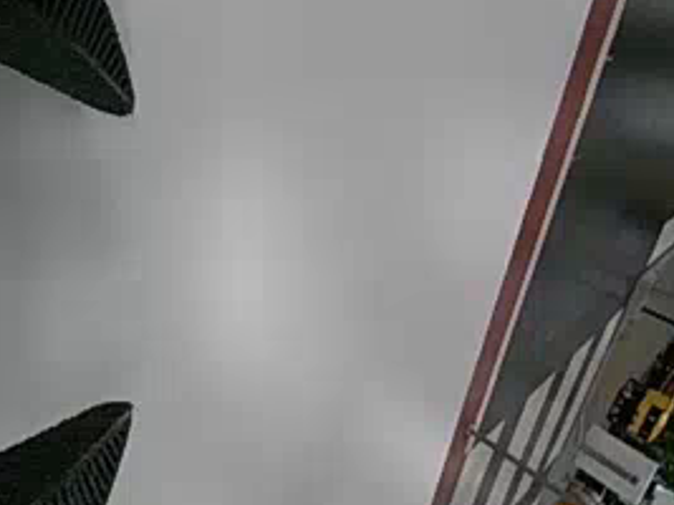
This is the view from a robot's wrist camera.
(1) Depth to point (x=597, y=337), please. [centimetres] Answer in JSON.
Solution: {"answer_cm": 535.7}
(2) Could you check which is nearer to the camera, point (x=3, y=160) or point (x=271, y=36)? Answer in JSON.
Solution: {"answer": "point (x=3, y=160)"}
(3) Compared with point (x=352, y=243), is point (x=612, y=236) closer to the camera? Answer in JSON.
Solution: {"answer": false}
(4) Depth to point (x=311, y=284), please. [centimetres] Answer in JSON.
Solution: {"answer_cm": 30.8}
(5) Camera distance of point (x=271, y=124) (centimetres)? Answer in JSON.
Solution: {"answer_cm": 24.0}
